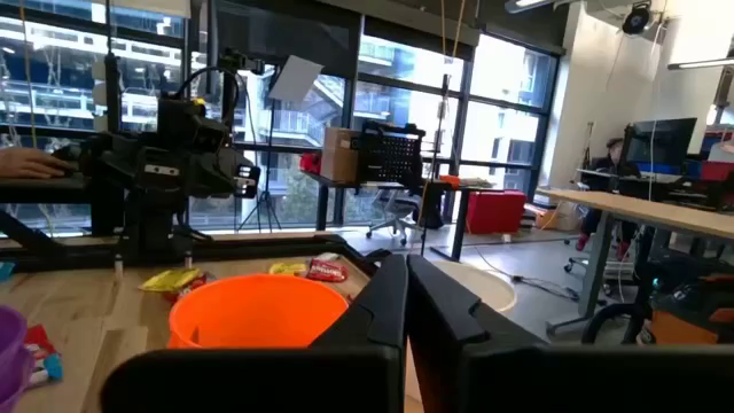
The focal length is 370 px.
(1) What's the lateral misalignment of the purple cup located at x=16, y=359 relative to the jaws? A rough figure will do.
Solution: 10 in to the left
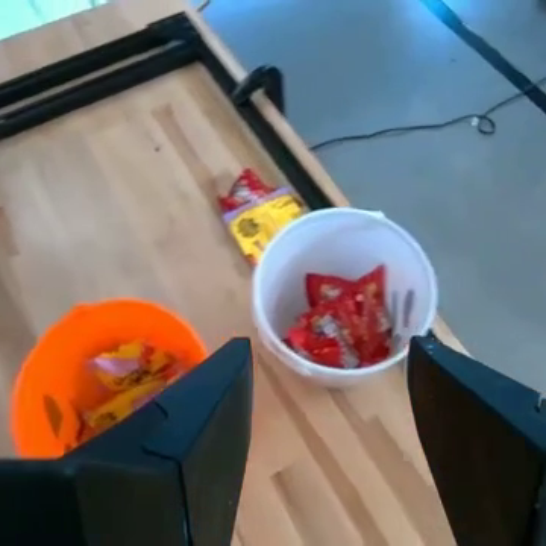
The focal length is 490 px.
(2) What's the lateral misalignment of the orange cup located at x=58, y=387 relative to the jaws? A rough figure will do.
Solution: 8 in to the left
